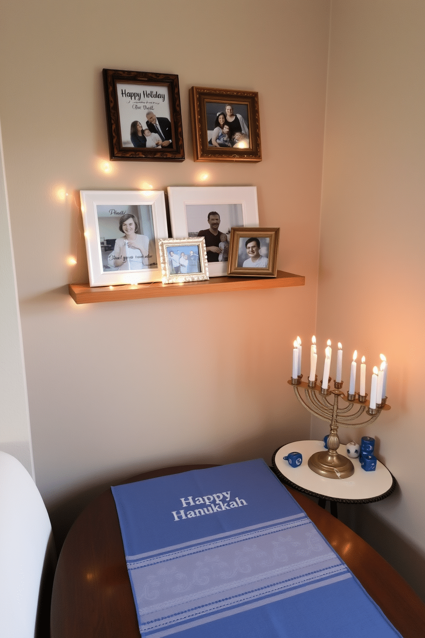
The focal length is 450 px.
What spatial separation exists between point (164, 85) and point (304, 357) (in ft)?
4.31

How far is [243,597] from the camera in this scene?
121 cm

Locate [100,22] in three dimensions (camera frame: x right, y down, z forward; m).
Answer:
(-0.39, -1.04, 1.58)

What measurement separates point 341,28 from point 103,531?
209 cm

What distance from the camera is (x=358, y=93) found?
1758 millimetres

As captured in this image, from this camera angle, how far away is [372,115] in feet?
5.56

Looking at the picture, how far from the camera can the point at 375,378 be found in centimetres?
156

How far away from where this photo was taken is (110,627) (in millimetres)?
1141

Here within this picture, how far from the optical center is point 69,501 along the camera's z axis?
1842 millimetres

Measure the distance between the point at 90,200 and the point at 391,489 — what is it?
150 cm

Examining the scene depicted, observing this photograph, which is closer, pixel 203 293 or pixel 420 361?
pixel 420 361

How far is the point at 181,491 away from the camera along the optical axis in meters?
1.68

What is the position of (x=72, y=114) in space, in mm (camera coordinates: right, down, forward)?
(-497, -723, 1600)

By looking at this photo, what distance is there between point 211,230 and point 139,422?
2.81ft

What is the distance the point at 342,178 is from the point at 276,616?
1.58 meters

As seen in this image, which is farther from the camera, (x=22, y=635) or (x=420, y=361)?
(x=420, y=361)

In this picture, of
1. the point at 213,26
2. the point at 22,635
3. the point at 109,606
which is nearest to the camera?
the point at 22,635

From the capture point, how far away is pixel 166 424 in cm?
196

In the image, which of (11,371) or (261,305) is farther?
(261,305)

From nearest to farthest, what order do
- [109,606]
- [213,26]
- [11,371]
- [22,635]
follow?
[22,635], [109,606], [11,371], [213,26]

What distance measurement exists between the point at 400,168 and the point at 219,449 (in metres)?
1.38

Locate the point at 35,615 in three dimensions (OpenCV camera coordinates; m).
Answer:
(-0.45, 0.75, 1.14)

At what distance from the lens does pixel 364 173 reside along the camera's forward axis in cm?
175
